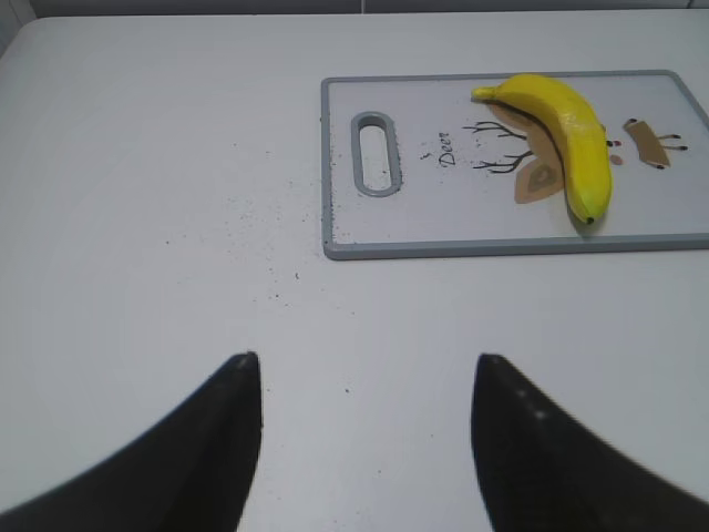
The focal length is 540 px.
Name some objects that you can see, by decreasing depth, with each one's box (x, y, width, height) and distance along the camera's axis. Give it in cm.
1. gray cutting board: [321, 71, 388, 188], 47.5 cm
2. yellow banana: [472, 74, 141, 150], 45.6 cm

